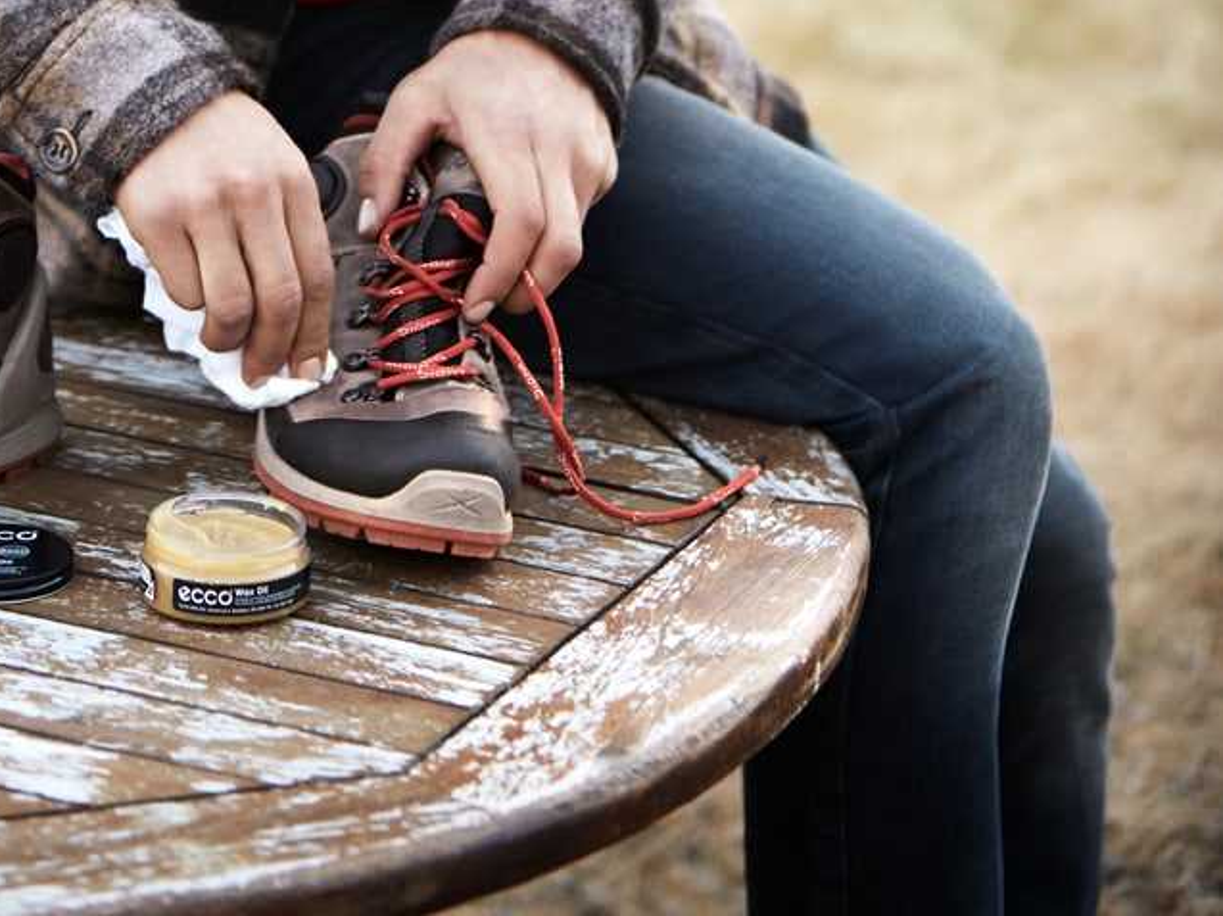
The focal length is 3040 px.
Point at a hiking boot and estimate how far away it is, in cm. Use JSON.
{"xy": [400, 377], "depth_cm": 140.2}
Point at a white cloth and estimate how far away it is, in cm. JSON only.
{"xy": [192, 329], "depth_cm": 144.9}
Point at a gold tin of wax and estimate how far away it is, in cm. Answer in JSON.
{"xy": [225, 557], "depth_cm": 132.4}
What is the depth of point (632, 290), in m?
1.580
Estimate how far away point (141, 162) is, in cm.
137.4
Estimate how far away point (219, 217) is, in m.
1.357
